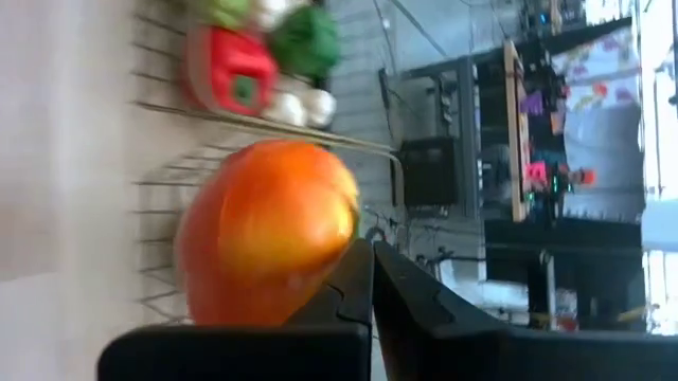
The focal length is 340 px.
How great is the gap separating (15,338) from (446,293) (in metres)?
0.29

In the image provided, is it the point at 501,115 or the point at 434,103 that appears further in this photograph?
the point at 434,103

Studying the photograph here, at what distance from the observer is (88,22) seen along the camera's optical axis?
265 mm

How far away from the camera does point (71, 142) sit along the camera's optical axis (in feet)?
0.83

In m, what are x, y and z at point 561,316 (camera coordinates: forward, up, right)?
(2.530, -0.934, 1.647)

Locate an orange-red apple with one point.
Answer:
(265, 233)

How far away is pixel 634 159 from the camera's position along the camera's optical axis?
10.677ft

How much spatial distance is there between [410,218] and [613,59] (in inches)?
104.00

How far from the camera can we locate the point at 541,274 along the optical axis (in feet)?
8.38

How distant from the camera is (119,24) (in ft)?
0.93

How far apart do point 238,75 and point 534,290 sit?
286.7 centimetres

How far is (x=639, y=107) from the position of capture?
3225mm

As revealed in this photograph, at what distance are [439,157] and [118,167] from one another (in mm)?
2336

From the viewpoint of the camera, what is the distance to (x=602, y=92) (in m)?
3.39

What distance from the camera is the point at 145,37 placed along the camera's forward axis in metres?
0.30

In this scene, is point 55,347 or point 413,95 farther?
point 413,95

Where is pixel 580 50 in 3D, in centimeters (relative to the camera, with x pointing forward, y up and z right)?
(346.9, 145.1, 244.5)

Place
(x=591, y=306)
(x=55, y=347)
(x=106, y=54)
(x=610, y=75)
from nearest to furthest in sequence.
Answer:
(x=55, y=347)
(x=106, y=54)
(x=591, y=306)
(x=610, y=75)
